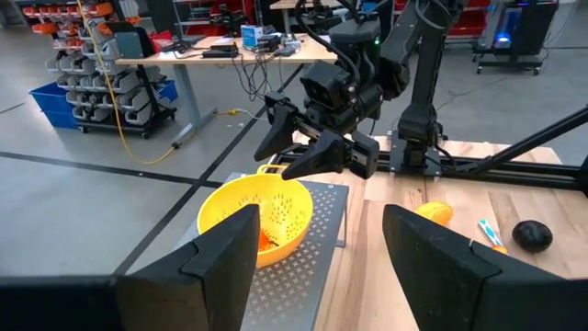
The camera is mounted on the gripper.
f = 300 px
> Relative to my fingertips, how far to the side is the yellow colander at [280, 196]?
Something like 0.035 m left.
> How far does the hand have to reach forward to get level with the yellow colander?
Looks like 0.312 m.
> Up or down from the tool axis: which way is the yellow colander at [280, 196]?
Shift down.
